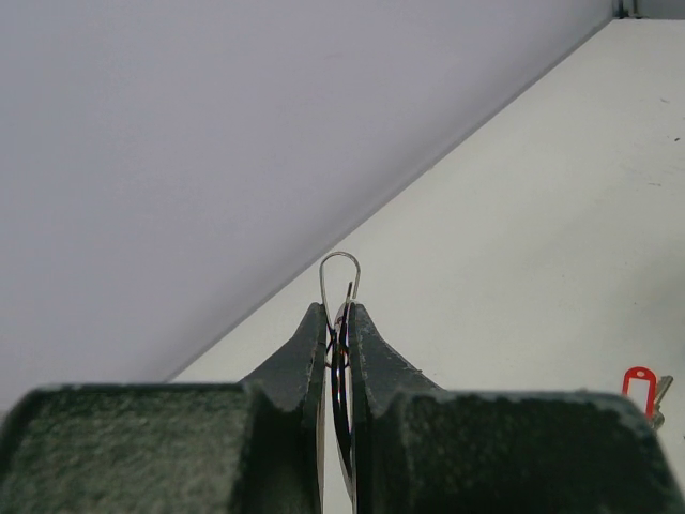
<question>For the spot at pixel [383, 304] and the spot at pixel [244, 268], whose distance to the camera is larger? Reply in plain English.</question>
<answer>Checking the spot at pixel [383, 304] against the spot at pixel [244, 268], the farther from the camera turns out to be the spot at pixel [244, 268].</answer>
<question>What is the distance between the camera and the spot at pixel [620, 375]? Reply in plain English.</question>
<answer>The depth at the spot at pixel [620, 375] is 36.1 cm.</answer>
<question>From the camera, how far is the spot at pixel [132, 301]? Reply in plain English.</question>
<answer>From where the picture was taken, the spot at pixel [132, 301] is about 61.3 cm away.</answer>
